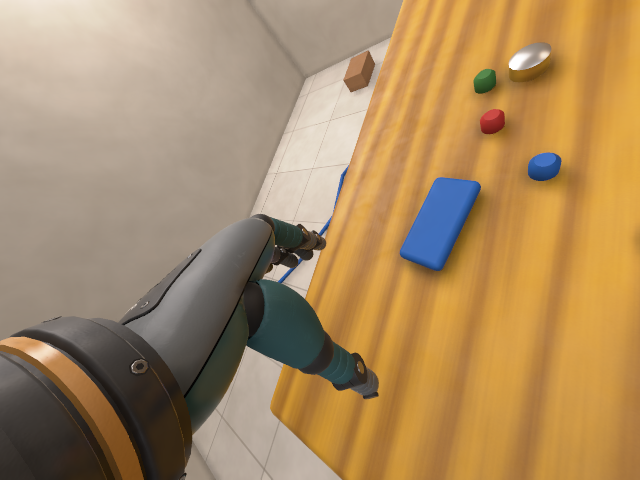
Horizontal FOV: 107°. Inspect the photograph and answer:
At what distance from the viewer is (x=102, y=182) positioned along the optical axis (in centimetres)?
141.4

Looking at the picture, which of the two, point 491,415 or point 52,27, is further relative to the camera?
point 52,27

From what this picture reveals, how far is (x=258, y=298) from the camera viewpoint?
95mm

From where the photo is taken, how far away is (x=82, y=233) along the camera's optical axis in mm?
1373

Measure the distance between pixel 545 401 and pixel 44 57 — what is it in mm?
2164

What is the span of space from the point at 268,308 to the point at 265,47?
106.34 inches

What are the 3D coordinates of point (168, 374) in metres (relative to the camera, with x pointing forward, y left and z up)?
(0.061, 0.039, -0.034)

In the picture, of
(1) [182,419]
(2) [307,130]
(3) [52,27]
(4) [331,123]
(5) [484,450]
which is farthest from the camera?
(2) [307,130]

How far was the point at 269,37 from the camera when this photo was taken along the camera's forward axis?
83.97 inches

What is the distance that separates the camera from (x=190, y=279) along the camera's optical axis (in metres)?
0.085

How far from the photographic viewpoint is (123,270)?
1530 mm

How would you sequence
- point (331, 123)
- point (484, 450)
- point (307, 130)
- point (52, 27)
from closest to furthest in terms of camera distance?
point (484, 450) < point (52, 27) < point (331, 123) < point (307, 130)

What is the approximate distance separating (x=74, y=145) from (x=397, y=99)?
1.742 m

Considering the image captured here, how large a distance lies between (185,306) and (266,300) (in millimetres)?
29

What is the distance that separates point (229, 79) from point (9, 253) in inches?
68.39

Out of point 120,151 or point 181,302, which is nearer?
point 181,302

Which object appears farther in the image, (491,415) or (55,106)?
(55,106)

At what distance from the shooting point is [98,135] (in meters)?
1.381

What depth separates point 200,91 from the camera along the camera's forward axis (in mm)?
1759

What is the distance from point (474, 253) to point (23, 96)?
1.999 meters

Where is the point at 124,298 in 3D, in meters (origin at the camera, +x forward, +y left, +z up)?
(1.549, 1.269, -0.380)

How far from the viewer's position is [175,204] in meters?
1.712

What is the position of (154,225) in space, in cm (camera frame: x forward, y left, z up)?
(163.0, 113.1, 9.9)
